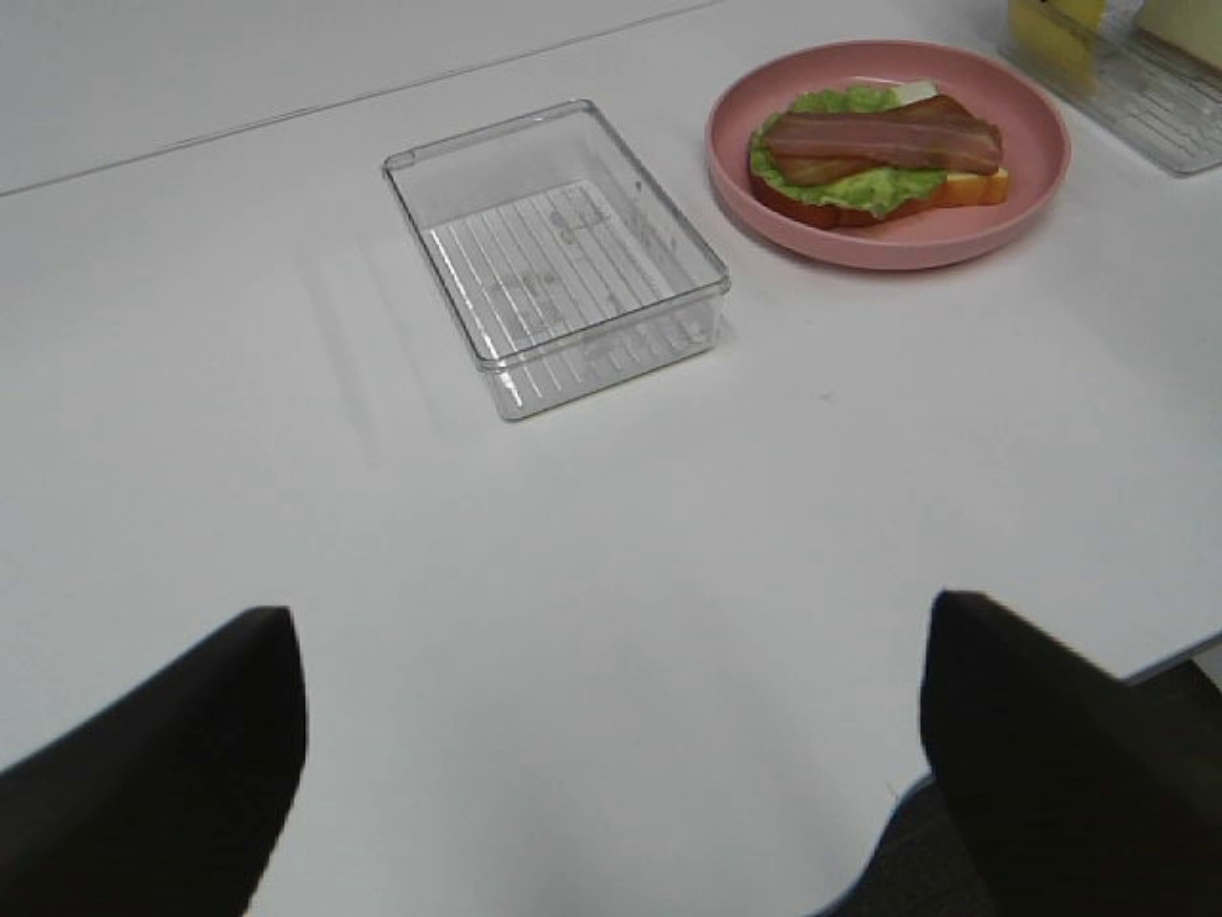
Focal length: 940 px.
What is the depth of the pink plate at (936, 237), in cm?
53.4
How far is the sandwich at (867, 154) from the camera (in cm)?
54.6
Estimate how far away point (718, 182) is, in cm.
56.5
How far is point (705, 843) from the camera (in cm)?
34.0
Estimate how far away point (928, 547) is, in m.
0.413
